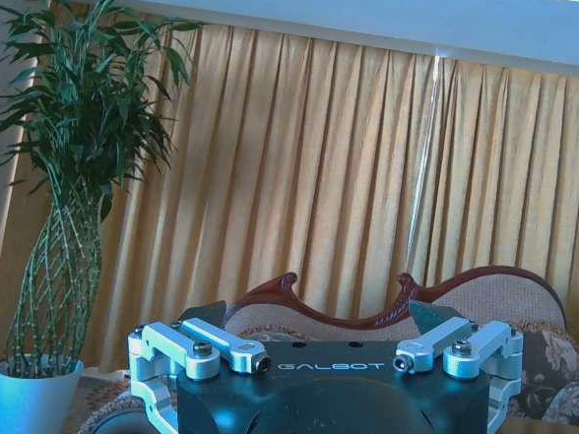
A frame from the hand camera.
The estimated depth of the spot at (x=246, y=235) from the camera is 96.2 inches.
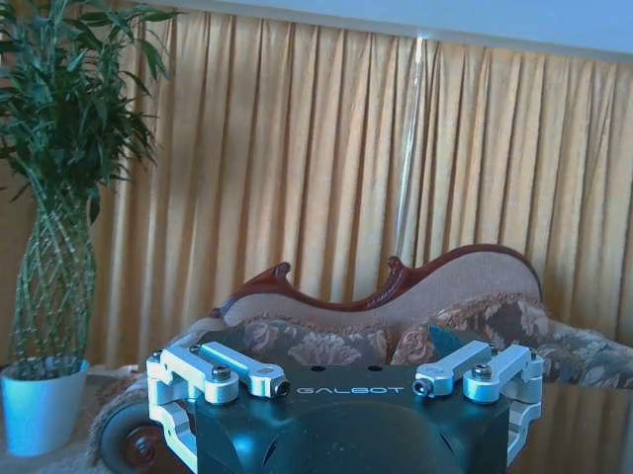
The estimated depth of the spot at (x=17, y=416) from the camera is 65.0 inches.
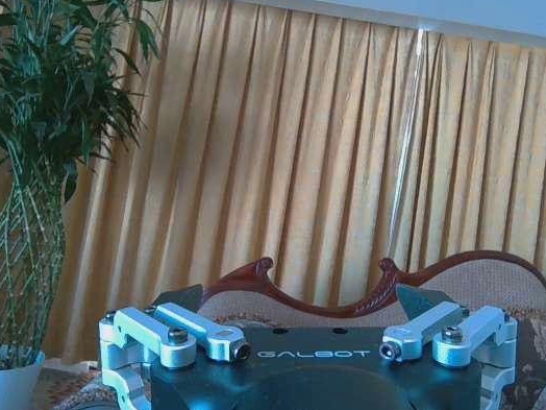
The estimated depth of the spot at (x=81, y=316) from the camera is 93.6 inches.
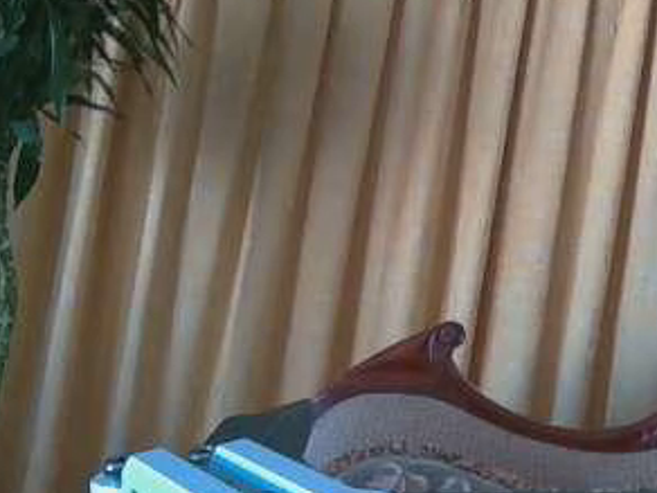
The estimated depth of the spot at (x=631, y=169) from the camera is 91.4 inches.
